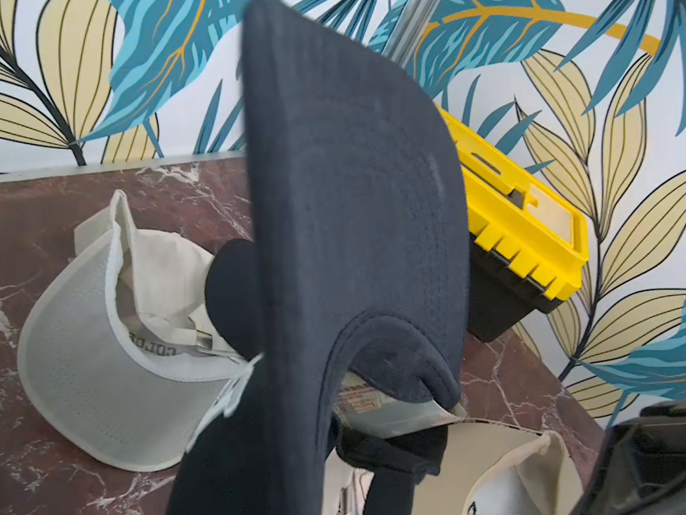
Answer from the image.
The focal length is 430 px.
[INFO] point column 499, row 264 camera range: 58.8 cm
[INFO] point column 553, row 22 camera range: 68.4 cm
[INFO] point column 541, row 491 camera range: 46.8 cm
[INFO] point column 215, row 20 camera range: 55.1 cm
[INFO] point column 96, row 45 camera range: 46.4 cm
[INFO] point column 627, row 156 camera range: 65.6 cm
